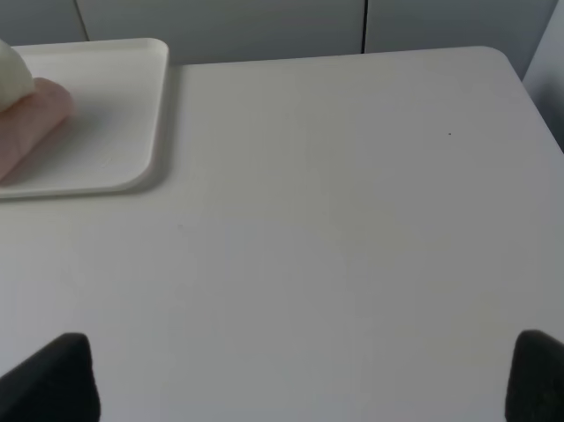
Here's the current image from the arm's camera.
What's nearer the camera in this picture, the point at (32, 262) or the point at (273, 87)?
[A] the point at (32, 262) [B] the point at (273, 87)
[A] the point at (32, 262)
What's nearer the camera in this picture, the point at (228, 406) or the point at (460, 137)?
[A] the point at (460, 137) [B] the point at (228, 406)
[B] the point at (228, 406)
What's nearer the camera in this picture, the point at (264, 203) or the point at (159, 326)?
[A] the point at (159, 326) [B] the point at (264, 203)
[A] the point at (159, 326)
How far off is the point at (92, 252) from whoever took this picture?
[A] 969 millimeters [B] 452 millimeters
[B] 452 millimeters
